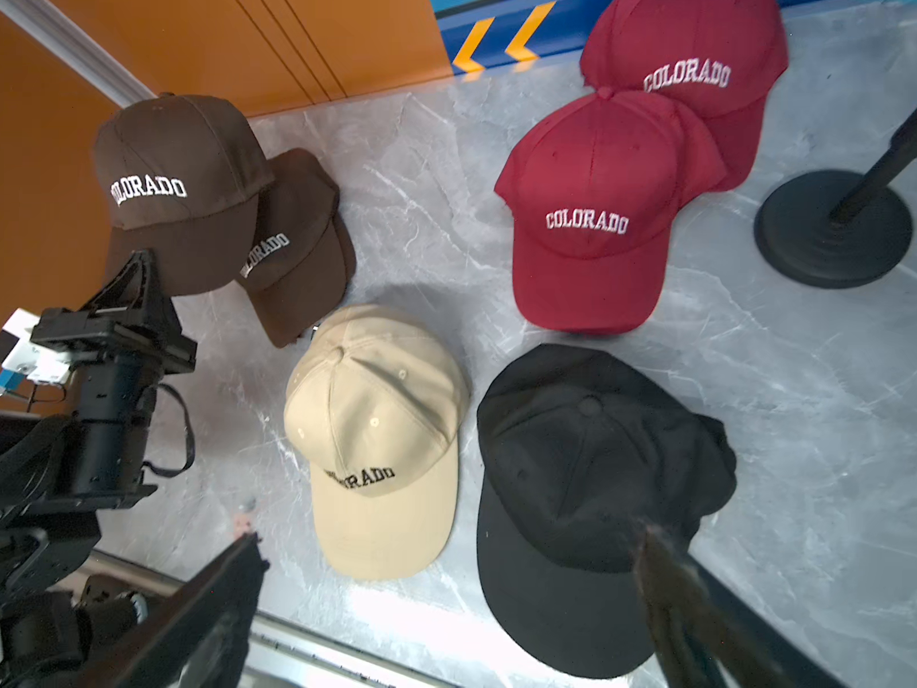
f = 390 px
Stitching this image onto the right end of a panorama, would the round-based stand at (827, 254) sit nearer the stitch line than the far edge? Return JSON.
Answer:
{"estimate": "no"}
Sorting detections by x descending, would the round-based stand at (827, 254) come before or after an object sitting exactly at the image centre? Return JSON.
Answer:
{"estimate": "before"}
